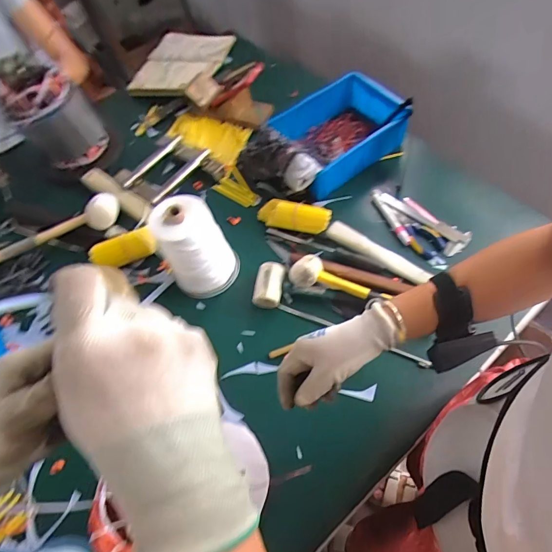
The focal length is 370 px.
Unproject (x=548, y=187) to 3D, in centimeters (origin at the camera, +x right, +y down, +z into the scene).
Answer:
(111.2, -35.6, 143.7)

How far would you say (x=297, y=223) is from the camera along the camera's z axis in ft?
2.615

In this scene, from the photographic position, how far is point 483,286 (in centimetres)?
37.2

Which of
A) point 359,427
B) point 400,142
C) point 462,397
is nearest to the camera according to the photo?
point 462,397

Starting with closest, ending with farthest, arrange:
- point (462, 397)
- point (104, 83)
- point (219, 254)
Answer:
point (462, 397) → point (219, 254) → point (104, 83)

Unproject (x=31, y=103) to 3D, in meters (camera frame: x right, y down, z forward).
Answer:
(-0.501, -0.352, 0.887)

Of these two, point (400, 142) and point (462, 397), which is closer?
point (462, 397)

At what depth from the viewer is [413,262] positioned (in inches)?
28.51

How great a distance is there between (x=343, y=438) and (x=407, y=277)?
328mm

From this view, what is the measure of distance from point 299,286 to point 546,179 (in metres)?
1.332

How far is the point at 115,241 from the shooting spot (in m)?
0.796

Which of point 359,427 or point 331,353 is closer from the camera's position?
point 331,353

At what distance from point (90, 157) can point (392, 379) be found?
894 millimetres

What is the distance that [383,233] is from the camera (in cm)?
77.0

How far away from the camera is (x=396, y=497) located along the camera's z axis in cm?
107.7

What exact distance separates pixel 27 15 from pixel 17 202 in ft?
1.704

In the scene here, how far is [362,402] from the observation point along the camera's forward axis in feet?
1.988

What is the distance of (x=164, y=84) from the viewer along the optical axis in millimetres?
1145

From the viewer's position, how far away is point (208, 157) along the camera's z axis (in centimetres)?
93.8

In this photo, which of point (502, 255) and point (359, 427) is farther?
point (359, 427)

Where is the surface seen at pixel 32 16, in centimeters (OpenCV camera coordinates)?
(-63.2, -67.9, 115.0)

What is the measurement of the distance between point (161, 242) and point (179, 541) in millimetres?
529

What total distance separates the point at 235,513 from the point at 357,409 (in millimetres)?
459
